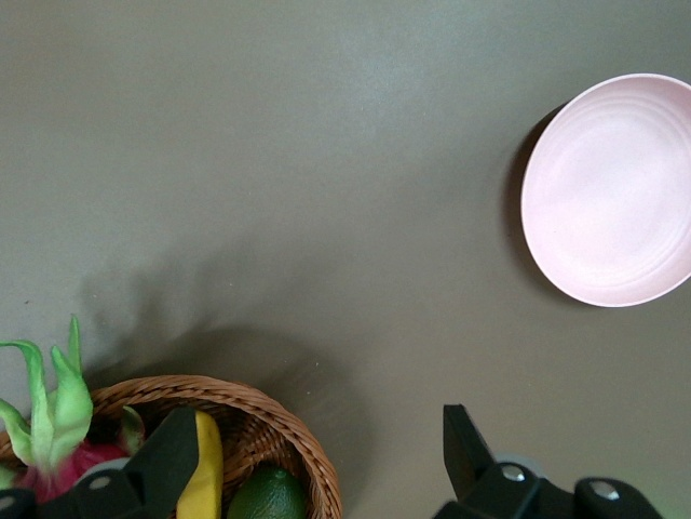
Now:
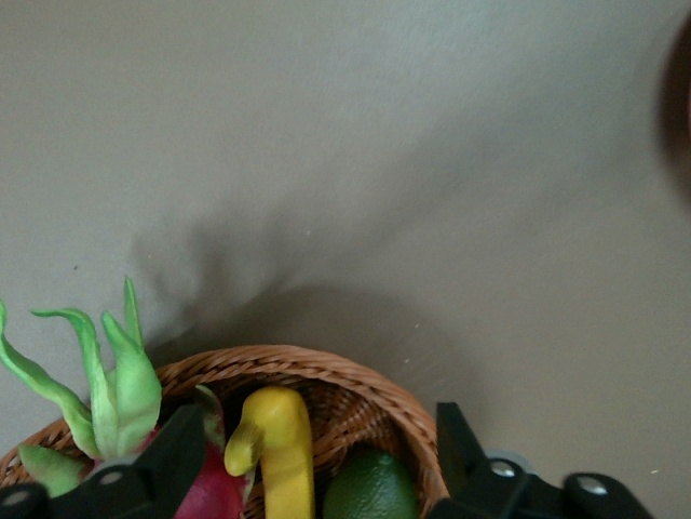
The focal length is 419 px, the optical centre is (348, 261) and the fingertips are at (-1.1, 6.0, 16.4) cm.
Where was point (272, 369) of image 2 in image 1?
[188, 394]
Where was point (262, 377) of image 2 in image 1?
[184, 403]
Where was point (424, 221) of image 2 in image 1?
[326, 281]
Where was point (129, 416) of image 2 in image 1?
[63, 429]
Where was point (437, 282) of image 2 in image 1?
[335, 330]
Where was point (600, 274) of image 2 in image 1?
[463, 327]
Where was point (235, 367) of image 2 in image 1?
[158, 392]
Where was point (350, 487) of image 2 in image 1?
[248, 496]
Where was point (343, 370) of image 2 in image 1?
[247, 398]
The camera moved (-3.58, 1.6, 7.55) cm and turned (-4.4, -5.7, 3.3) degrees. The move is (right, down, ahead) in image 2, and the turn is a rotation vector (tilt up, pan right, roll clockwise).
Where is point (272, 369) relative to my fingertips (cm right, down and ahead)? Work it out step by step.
Same point in image 1: (188, 394)
Lens distortion: small
With the camera's turn undone = (188, 394) rotated by (4.4, 5.7, -3.3) degrees = (243, 363)
Shift in x = 243 - 272 = -29 px
Pixels from centre = 243 - 348 = -105 px
Depth = (focal length * move right - pixels from centre * move ahead) / shift = (419 * (-3.58) - (-105) * 7.55) / (-29) = (-1500.02 - (-792.75)) / (-29) = -707.27 / (-29) = 24.4 cm
Right of the camera = (x - centre x) * depth / focal length = (272 - 348) * 24.4 / 419 = -4.4 cm
Down from the camera = (y - centre y) * depth / focal length = (369 - 261) * 24.4 / 419 = 6.3 cm
From the fingertips = (right, down, depth) - fingertips = (-4.4, 6.3, 24.4) - (-1.1, 6.0, 16.4) = (-3.3, 0.3, 8.0) cm
Is that point where the fingertips would close? no
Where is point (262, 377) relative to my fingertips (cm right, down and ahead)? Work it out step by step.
Same point in image 1: (184, 403)
Lens distortion: small, but there's too little parallax to triangulate reliably
Depth by eye ≈ 29.8 cm
Right of the camera = (x - centre x) * depth / focal length = (262 - 348) * 29.8 / 419 = -6.1 cm
Down from the camera = (y - centre y) * depth / focal length = (377 - 261) * 29.8 / 419 = 8.3 cm
From the fingertips = (right, down, depth) - fingertips = (-6.1, 8.3, 29.8) - (-1.1, 6.0, 16.4) = (-5.0, 2.3, 13.4) cm
Is that point where the fingertips would close? no
